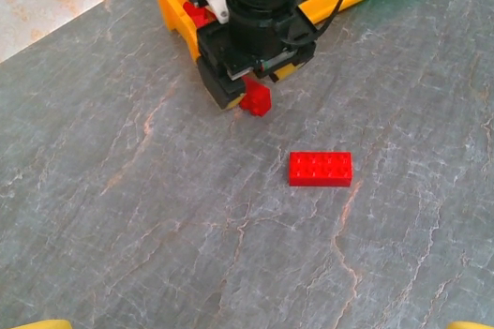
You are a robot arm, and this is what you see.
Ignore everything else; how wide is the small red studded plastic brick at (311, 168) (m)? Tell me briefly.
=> About 0.036m across.
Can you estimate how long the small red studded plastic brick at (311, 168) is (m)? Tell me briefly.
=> About 0.063m, I think.
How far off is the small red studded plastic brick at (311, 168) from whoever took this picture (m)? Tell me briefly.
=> 0.378m from the camera.
